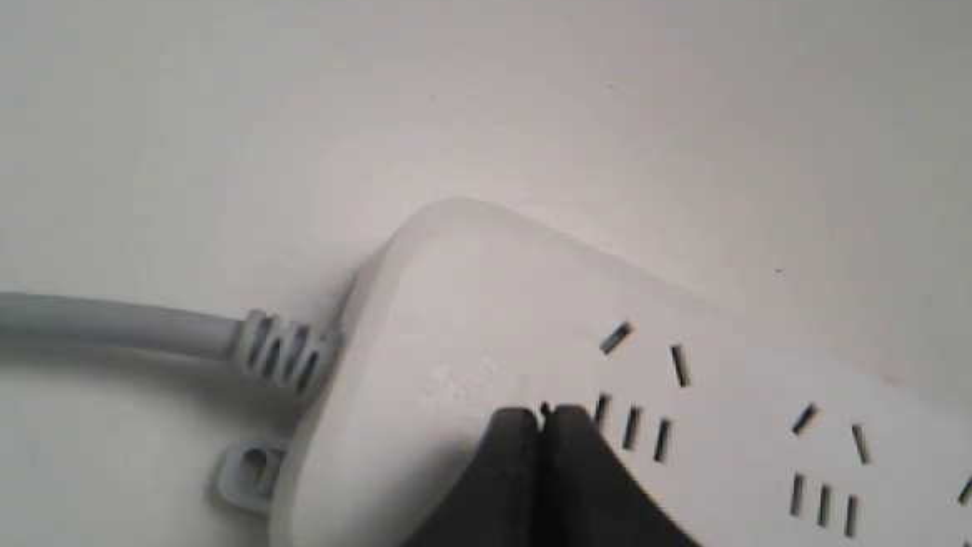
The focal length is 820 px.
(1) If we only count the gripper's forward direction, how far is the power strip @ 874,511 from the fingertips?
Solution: 3.4 cm or so.
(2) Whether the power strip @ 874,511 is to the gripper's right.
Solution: yes
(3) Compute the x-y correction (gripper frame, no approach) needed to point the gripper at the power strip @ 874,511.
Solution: It's 6.5 cm right and 2.6 cm down.
